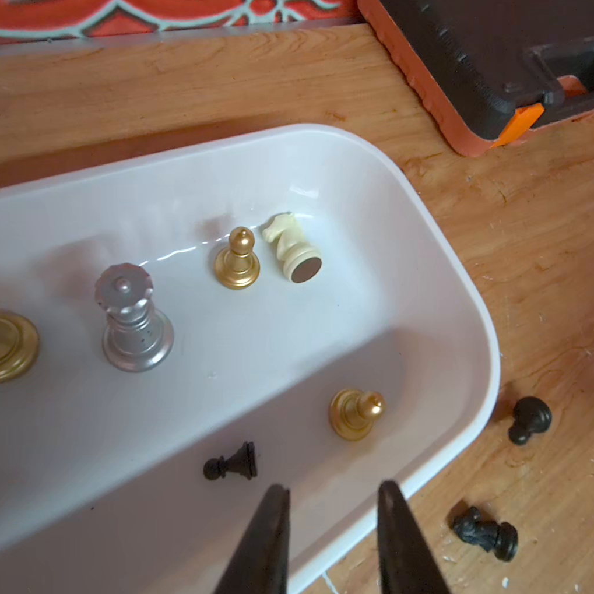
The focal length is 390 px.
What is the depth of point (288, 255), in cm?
22.3
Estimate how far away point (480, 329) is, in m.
0.189
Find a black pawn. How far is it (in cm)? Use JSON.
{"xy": [229, 464], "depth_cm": 18.1}
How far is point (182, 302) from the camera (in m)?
0.209
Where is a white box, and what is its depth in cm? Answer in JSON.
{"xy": [489, 328], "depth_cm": 18.8}
